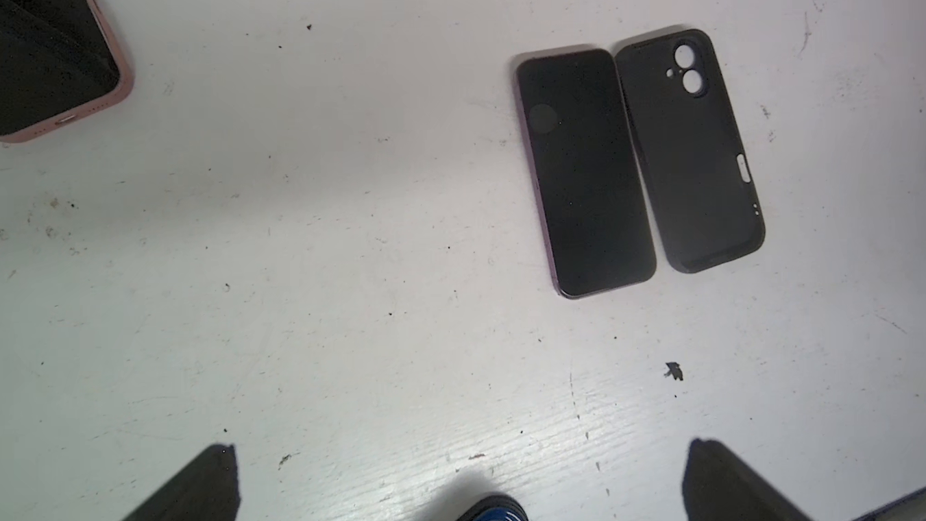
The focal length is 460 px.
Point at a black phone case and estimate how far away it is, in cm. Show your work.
Location: (687, 133)
Endpoints: (658, 38), (721, 263)
Span in the image = sqrt((721 - 658)^2 + (263 - 38)^2) = 234 px
Real span: about 15.2 cm
Depth = focal length * real span / span in the image = 460 * 15.2 / 234 = 29.9 cm
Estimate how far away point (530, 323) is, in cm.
29.0
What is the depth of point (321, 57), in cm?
28.3
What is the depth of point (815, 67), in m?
0.353
